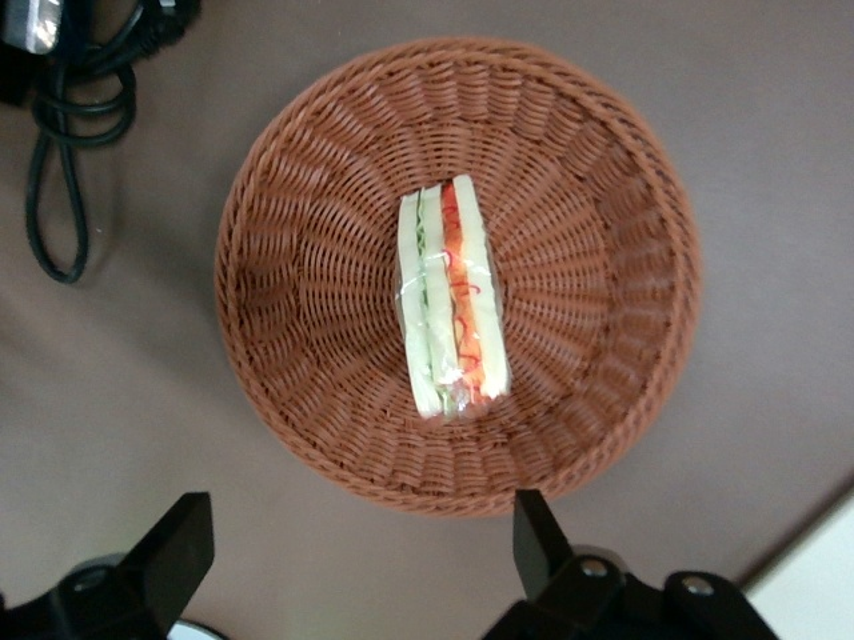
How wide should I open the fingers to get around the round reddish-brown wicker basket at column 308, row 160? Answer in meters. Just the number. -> 0.289
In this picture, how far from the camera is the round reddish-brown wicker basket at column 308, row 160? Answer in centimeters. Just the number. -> 32.3
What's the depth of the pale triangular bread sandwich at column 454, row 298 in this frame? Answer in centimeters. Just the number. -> 27.2
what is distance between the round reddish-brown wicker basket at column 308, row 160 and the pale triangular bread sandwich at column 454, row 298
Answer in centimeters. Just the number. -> 13.6
